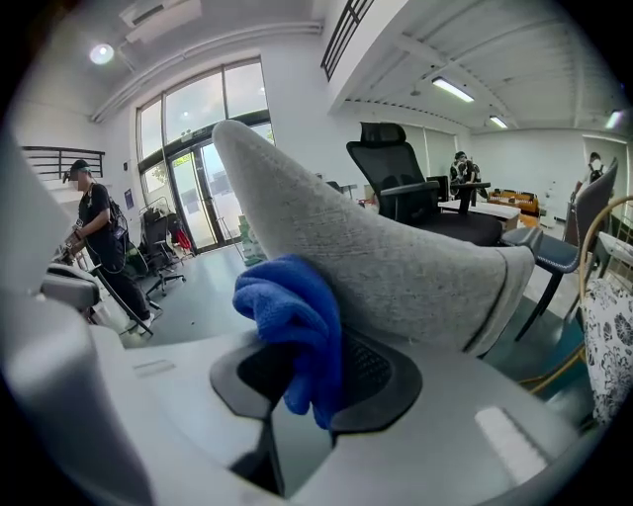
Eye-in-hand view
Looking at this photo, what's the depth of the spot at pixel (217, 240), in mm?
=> 3081
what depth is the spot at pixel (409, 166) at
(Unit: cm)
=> 80.5
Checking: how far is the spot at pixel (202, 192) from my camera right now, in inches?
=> 105.1
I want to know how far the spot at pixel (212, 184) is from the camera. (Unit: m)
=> 2.674
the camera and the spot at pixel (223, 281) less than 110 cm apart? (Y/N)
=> N.
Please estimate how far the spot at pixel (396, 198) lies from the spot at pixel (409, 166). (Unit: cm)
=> 55.3
